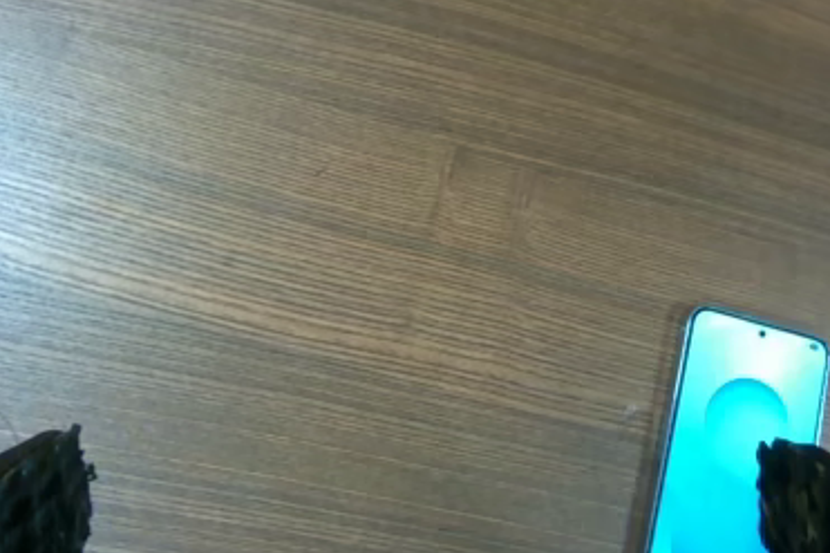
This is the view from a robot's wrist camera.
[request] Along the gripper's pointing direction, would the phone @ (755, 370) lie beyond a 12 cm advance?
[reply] yes
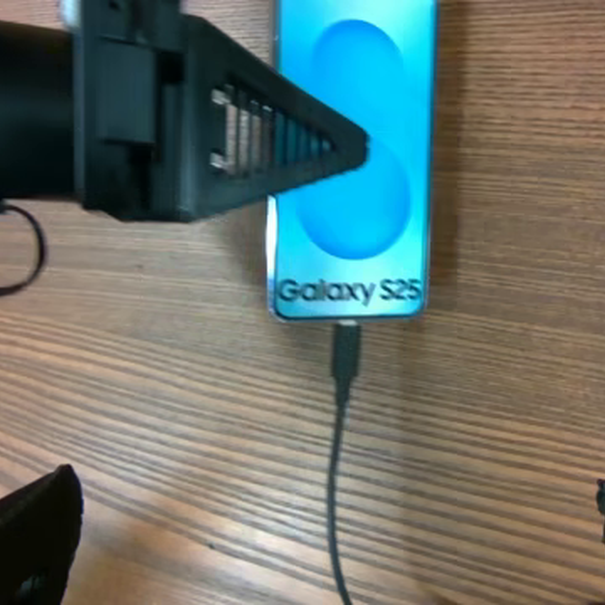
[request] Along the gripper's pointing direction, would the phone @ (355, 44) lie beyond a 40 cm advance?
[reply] no
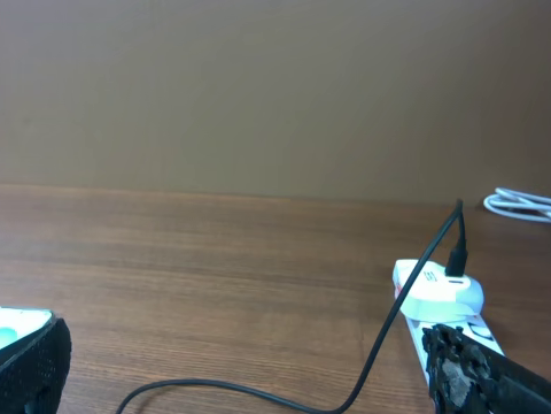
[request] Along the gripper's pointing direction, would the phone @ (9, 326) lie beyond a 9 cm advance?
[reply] yes
